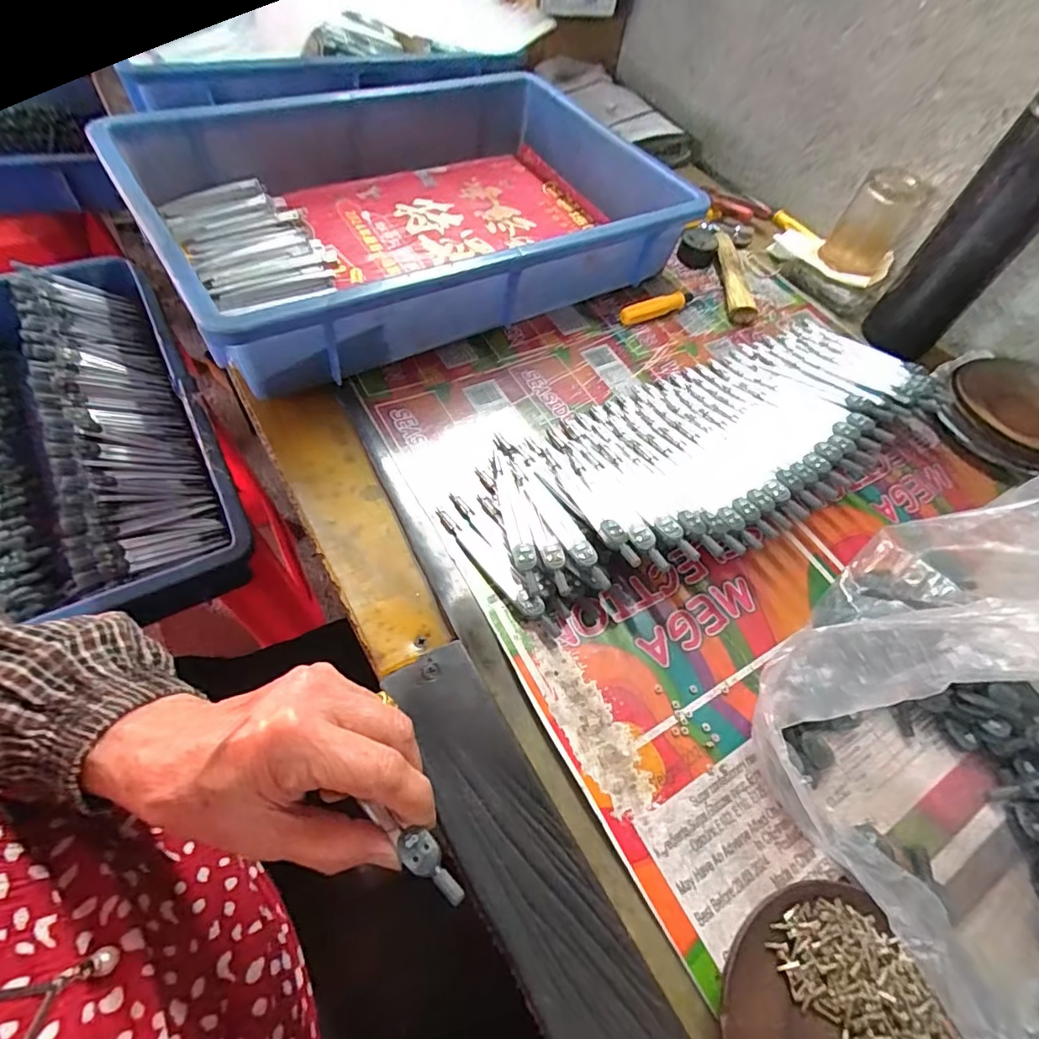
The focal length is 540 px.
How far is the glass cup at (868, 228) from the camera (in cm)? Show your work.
Edges: (908, 172), (841, 272)
Actual size ~ 12.0 cm
Apparent size = sqrt((908 - 841)**2 + (272 - 172)**2) = 120 px
Depth = focal length * actual size / apparent size = 540 * 12.0 / 120 = 54.0 cm
